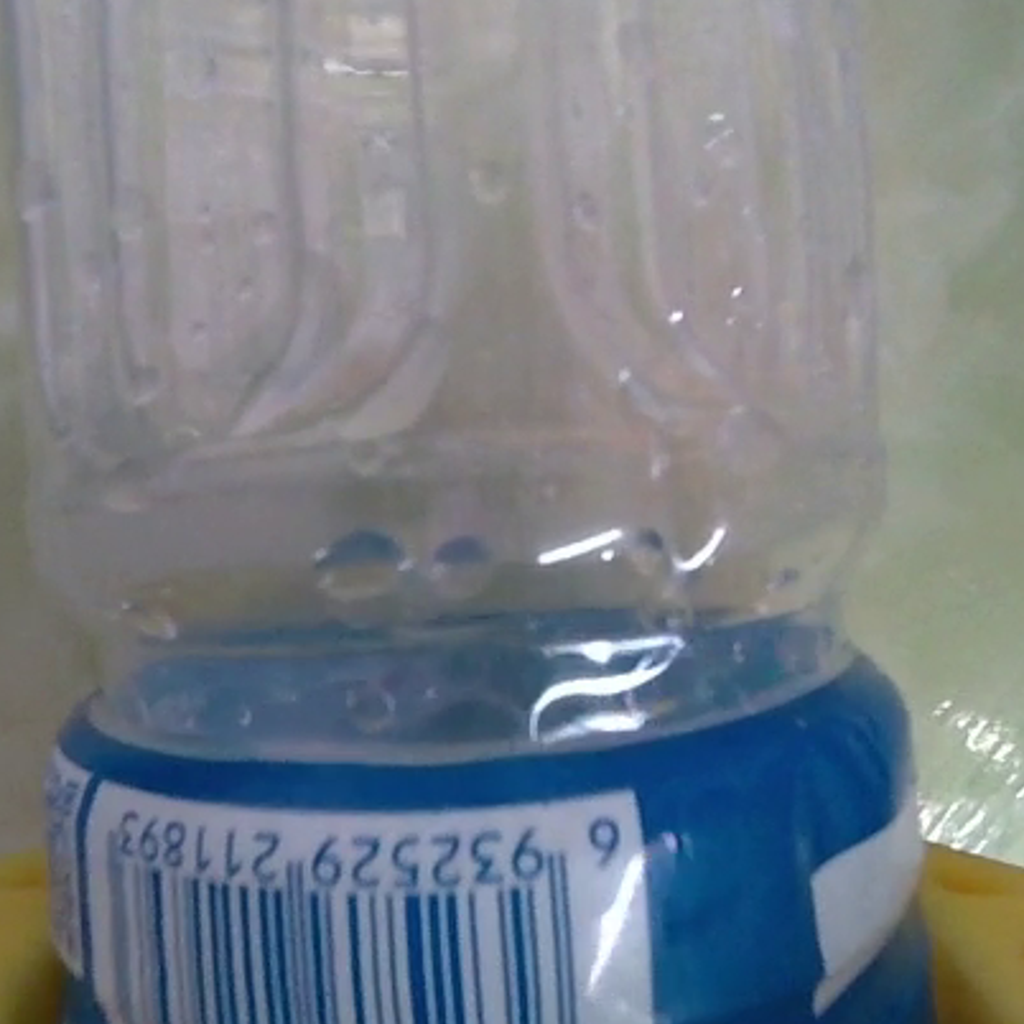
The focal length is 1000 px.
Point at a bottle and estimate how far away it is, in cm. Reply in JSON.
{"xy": [480, 780], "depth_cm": 5.5}
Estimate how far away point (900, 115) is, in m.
0.120
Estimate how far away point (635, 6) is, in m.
0.115
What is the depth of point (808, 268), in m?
0.117
